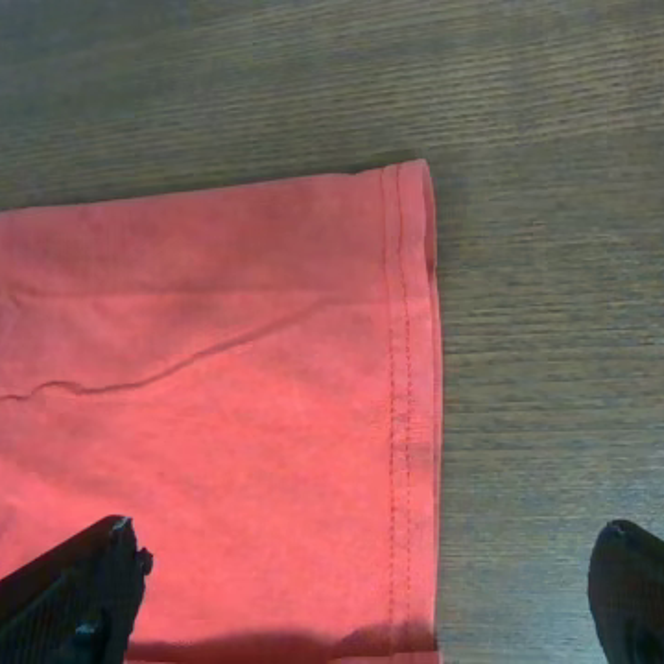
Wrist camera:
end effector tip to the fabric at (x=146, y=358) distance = 15 cm
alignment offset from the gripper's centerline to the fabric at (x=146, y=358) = left 8 cm; down 3 cm
